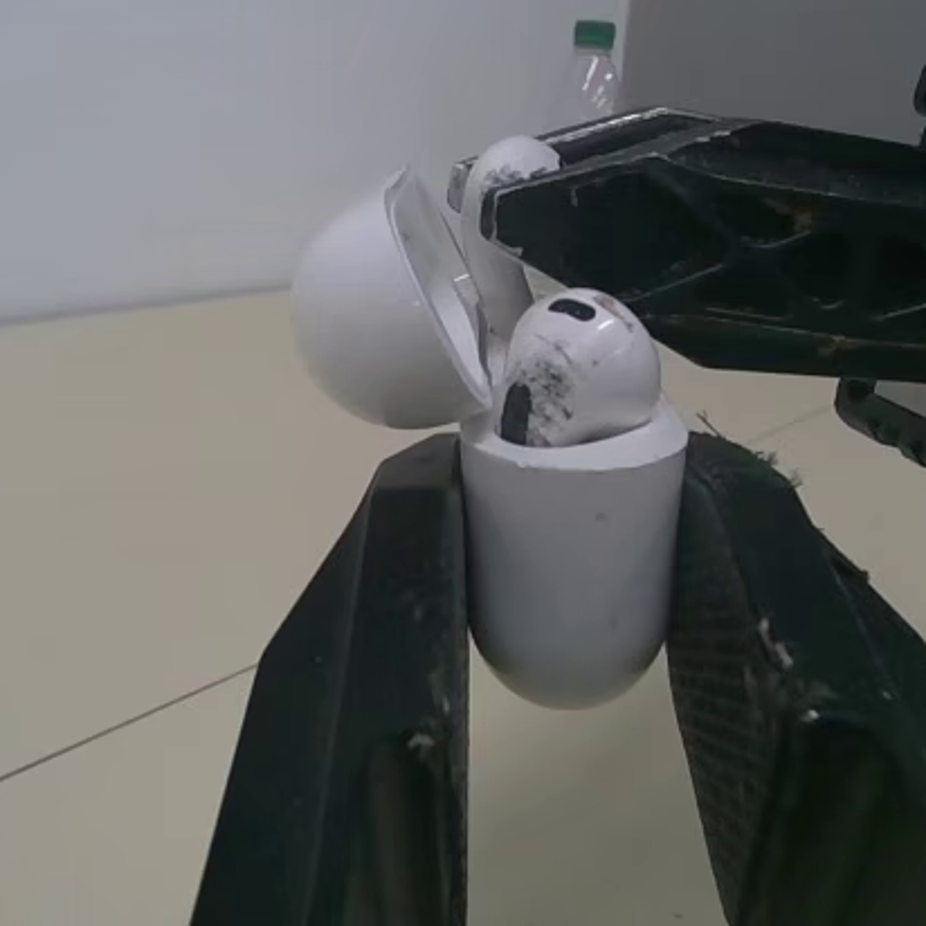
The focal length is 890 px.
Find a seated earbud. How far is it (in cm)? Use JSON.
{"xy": [580, 380], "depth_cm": 7.6}
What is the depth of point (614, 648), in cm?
7.9
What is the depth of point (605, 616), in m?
0.078
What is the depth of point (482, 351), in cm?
8.2
